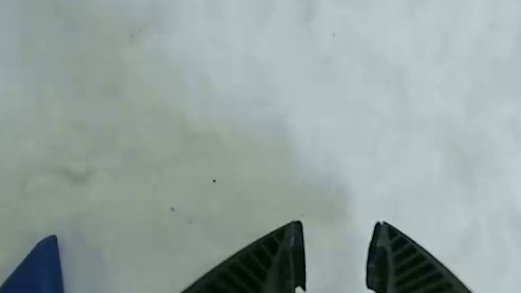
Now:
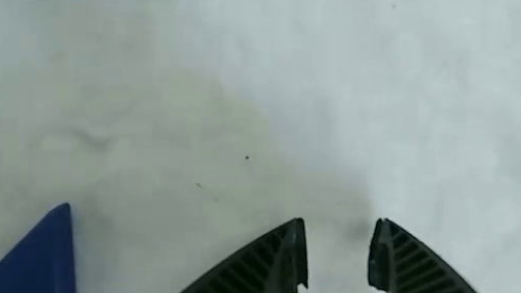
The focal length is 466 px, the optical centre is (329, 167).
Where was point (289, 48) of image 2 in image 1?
[248, 78]
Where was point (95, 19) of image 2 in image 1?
[73, 65]
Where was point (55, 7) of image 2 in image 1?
[36, 58]
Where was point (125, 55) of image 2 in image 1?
[101, 95]
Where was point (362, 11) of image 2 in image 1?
[310, 41]
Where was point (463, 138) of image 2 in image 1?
[413, 146]
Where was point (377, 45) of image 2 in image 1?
[327, 69]
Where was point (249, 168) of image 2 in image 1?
[220, 189]
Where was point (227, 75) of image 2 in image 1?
[194, 106]
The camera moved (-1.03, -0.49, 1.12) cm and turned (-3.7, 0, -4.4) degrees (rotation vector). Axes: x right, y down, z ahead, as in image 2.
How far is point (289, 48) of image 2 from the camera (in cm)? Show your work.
Same point in image 1: (248, 78)
Lens distortion: small
With the camera's turn undone = (248, 78) rotated by (3.7, 0, 4.4) degrees = (255, 40)
Disparity in x = 255 - 289 = -34 px
Pixels from centre = 255 - 329 = -74 px
Depth = (focal length * move right - pixels from centre * move ahead) / disparity = (466 * (-1.03) - (-74) * 1.12) / (-34) = (-479.98 - (-82.88)) / (-34) = -397.1 / (-34) = 11.7 cm
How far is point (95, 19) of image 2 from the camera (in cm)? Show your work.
Same point in image 1: (73, 65)
Lens distortion: small
With the camera's turn undone = (73, 65) rotated by (3.7, 0, 4.4) degrees = (78, 13)
Disparity in x = 78 - 95 = -17 px
Pixels from centre = 78 - 329 = -251 px
Depth = (focal length * move right - pixels from centre * move ahead) / disparity = (466 * (-1.03) - (-251) * 1.12) / (-17) = (-479.98 - (-281.12)) / (-17) = -198.86 / (-17) = 11.7 cm
